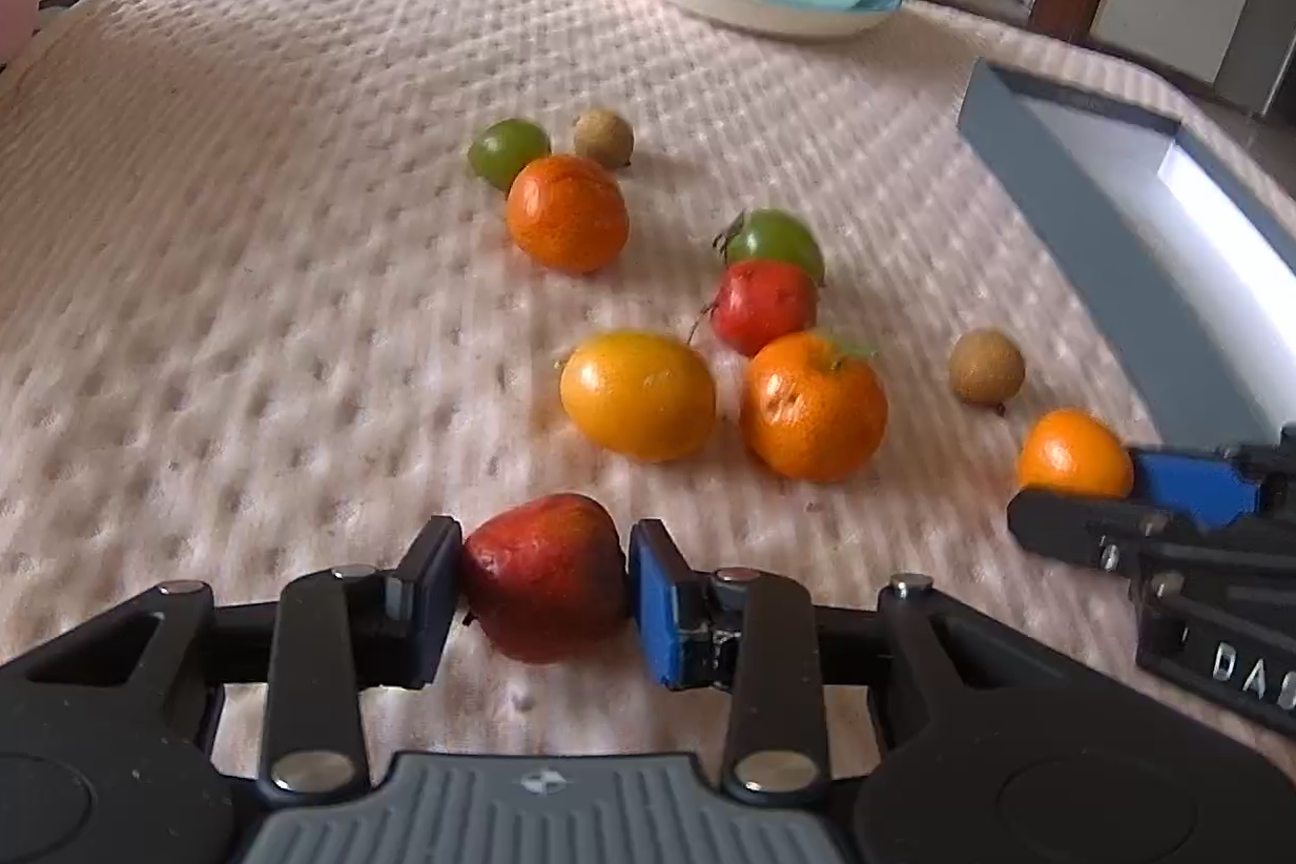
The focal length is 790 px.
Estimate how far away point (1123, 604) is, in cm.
17.0
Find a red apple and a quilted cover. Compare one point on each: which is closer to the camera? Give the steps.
Red apple: at (543, 575), depth ≈ 13.2 cm
Quilted cover: at (211, 283), depth ≈ 23.0 cm
Comparison: 13.2 < 23.0
Closer to the camera: red apple
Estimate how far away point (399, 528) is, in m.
0.18
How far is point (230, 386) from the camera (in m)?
0.20
